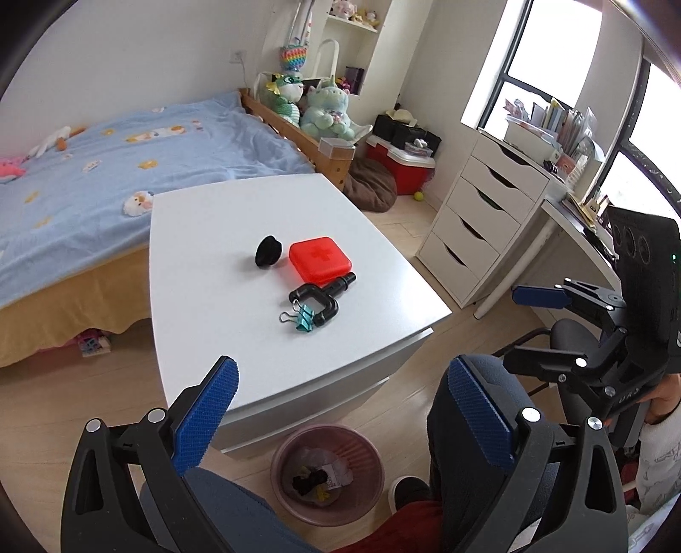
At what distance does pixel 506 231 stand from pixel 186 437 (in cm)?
102.4

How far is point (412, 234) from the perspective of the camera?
1.378 metres

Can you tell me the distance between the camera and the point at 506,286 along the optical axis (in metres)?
0.915

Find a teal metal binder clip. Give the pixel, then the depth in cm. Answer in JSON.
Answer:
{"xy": [301, 320], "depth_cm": 25.5}

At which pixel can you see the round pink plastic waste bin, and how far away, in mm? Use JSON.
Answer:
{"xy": [328, 472], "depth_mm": 505}

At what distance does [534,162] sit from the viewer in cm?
62.9

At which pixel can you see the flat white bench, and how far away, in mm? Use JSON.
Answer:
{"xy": [238, 336], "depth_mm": 236}

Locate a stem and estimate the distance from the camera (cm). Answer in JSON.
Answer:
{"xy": [321, 300], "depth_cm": 28.2}

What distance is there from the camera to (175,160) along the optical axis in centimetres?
59.5

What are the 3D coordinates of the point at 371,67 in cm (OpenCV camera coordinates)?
(17.3, -136.1, 117.8)

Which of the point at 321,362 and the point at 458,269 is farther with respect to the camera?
the point at 458,269

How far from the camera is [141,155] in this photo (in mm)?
595

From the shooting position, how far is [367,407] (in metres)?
0.695

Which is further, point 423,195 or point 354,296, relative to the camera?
point 423,195

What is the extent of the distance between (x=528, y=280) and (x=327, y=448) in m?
1.371

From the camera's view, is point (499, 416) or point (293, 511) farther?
point (293, 511)

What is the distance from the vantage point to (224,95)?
40.00 inches

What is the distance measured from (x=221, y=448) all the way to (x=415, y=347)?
0.336 meters

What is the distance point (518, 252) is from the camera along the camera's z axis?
0.872 metres

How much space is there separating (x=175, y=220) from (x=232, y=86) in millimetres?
1291

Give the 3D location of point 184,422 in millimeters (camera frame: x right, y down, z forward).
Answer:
(-50, 42, 63)
